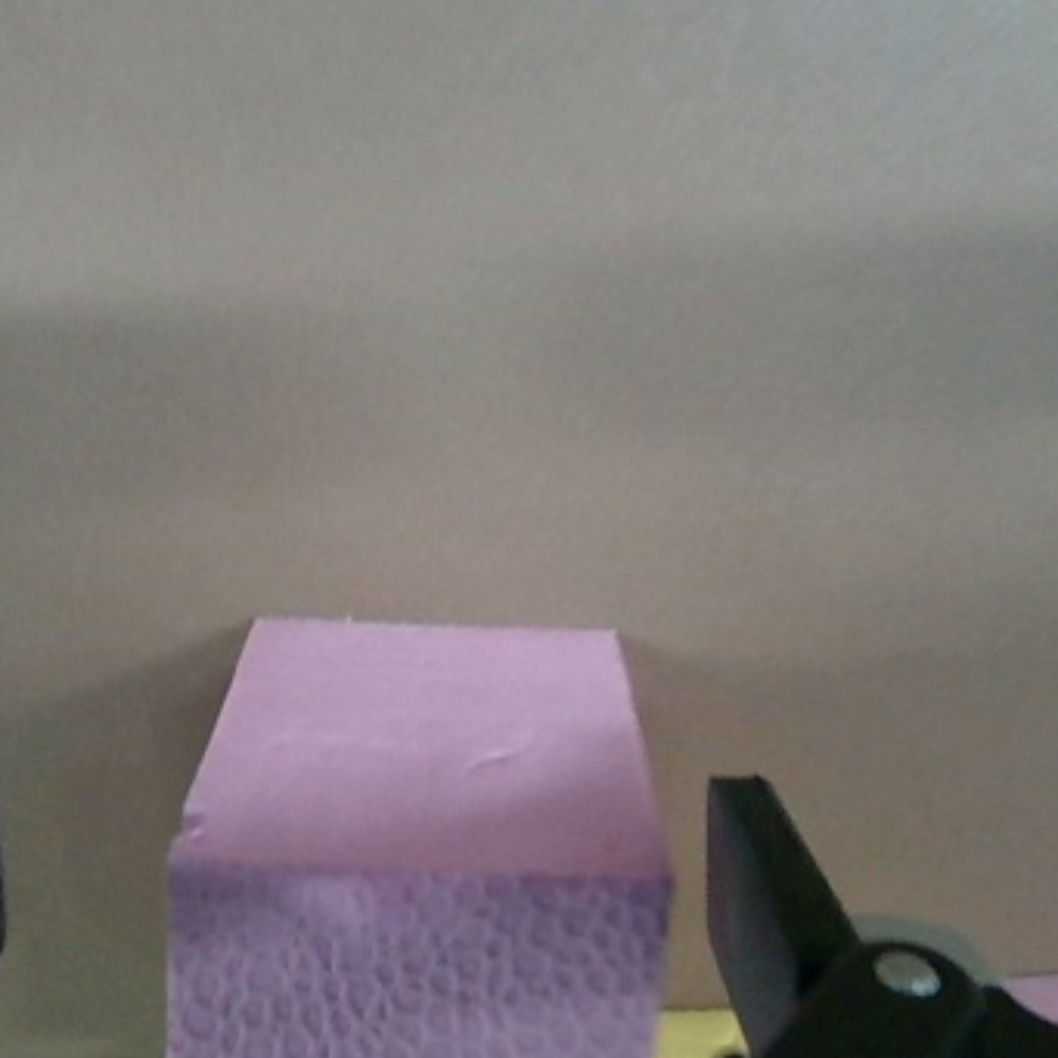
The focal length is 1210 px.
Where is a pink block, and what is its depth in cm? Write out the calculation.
Pixel: (417, 823)
Endpoints: (169, 859), (668, 859)
Span in the image = 668 - 169 = 499 px
Actual span: about 5.8 cm
Distance from the camera = focal length * actual span / span in the image = 1210 * 5.8 / 499 = 14.1 cm
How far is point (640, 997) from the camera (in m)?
0.14
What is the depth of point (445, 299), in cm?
18.6
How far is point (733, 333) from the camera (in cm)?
18.7
